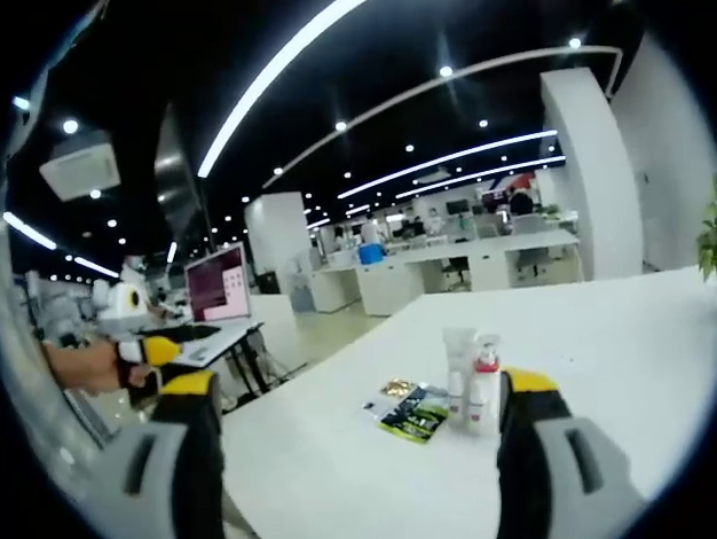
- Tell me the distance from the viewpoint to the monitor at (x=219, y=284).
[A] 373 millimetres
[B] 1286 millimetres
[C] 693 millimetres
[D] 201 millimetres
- C
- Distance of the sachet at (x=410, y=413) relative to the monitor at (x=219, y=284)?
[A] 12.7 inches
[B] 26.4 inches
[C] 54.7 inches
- B
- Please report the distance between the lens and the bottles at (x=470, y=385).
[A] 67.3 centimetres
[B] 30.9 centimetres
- B
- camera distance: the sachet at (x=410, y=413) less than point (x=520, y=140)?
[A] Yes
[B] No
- A
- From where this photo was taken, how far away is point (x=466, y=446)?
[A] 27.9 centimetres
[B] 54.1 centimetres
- A
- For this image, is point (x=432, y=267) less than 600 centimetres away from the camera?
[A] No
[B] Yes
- B
